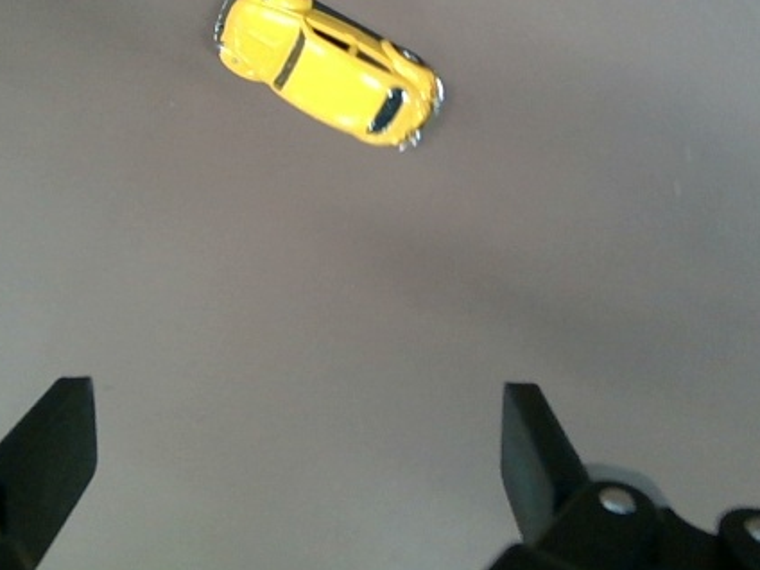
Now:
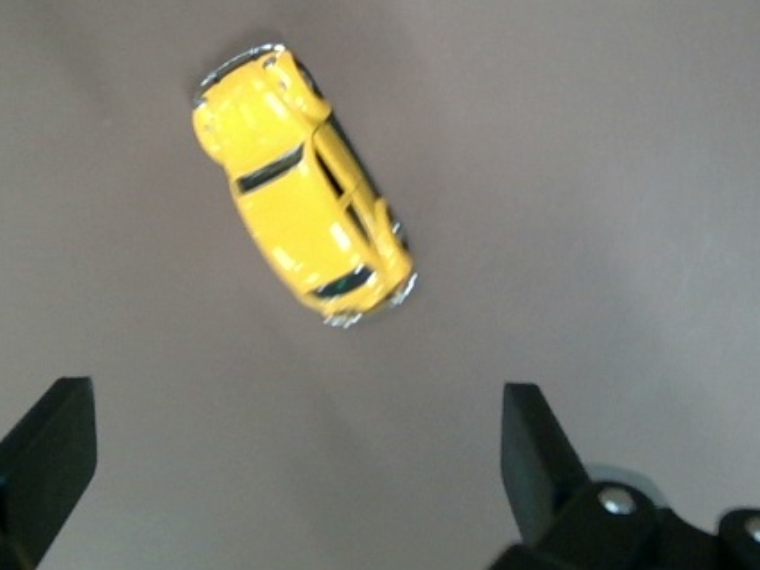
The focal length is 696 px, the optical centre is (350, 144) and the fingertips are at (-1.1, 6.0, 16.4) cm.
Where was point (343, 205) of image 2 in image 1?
[353, 54]
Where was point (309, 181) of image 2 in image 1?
[321, 52]
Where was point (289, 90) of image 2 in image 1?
[273, 0]
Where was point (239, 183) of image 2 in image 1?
[275, 85]
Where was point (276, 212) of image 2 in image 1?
[316, 88]
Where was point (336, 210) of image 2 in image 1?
[352, 61]
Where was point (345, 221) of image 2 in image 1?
[364, 66]
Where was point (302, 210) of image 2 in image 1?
[329, 75]
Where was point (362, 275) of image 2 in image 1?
[396, 96]
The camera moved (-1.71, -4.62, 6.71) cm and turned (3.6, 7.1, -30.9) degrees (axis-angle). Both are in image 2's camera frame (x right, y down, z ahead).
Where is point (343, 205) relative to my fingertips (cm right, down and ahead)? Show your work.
In image 1: (353, 54)
Lens distortion: small
Corrected for the turn = (353, 54) rotated by (-3.6, -7.1, 30.9) degrees = (305, 87)
Shift in y = 87 - 205 = -118 px
Pixels from centre = 87 - 144 = -57 px
Depth = (focal length * move down - pixels from centre * move ahead) / shift = (696 * (-4.62) - (-57) * 6.71) / (-118) = (-3215.52 - (-382.47)) / (-118) = -2833.05 / (-118) = 24.0 cm
Right of the camera = (x - centre x) * depth / focal length = (343 - 350) * 24.0 / 696 = -0.2 cm
Down from the camera = (y - centre y) * depth / focal length = (205 - 144) * 24.0 / 696 = 2.1 cm
Offset = (right, down, depth) - fingertips = (-0.2, 2.1, 24.0) - (-1.1, 6.0, 16.4) = (0.9, -3.9, 7.6) cm
Would closing now pinch that exact spot? no
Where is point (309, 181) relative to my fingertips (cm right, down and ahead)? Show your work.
In image 1: (321, 52)
Lens distortion: small
Corrected for the turn = (321, 52) rotated by (-3.6, -7.1, 30.9) degrees = (279, 69)
Shift in y = 69 - 181 = -112 px
Pixels from centre = 69 - 144 = -75 px
Depth = (focal length * move down - pixels from centre * move ahead) / shift = (696 * (-4.62) - (-75) * 6.71) / (-112) = (-3215.52 - (-503.25)) / (-112) = -2712.27 / (-112) = 24.2 cm
Right of the camera = (x - centre x) * depth / focal length = (309 - 350) * 24.2 / 696 = -1.4 cm
Down from the camera = (y - centre y) * depth / focal length = (181 - 144) * 24.2 / 696 = 1.3 cm
Offset = (right, down, depth) - fingertips = (-1.4, 1.3, 24.2) - (-1.1, 6.0, 16.4) = (-0.3, -4.7, 7.8) cm
Would closing now pinch that exact spot? no
